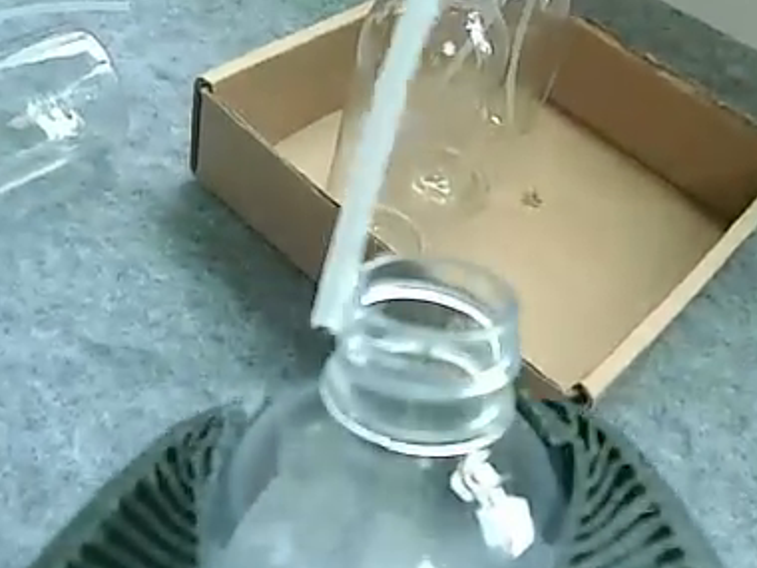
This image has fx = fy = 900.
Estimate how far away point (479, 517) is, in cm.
9.9
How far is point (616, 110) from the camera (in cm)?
36.1
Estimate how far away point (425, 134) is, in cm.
27.6
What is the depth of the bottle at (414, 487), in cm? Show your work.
True span ≈ 4.0 cm
Endpoints: (214, 487), (560, 487)
Span in the image = 560 - 214 = 346 px
Depth = focal length × true span / span in the image = 900 × 4.0 / 346 = 10.4 cm
